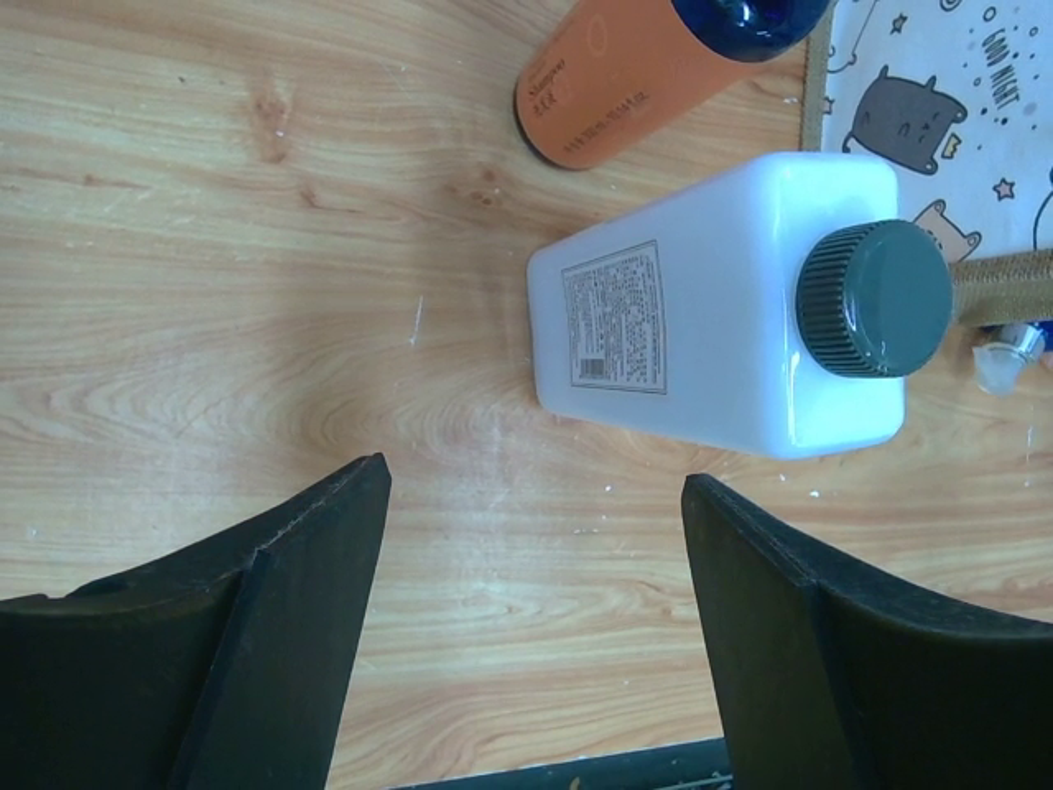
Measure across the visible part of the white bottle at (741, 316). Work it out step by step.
Actual size ≈ 7.0 cm
Edges: (730, 171), (753, 451)
Size in the image = sqrt((753 - 730)^2 + (451 - 171)^2) = 281 px
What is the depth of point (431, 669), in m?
0.292
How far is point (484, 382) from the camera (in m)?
0.293
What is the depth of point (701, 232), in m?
0.170
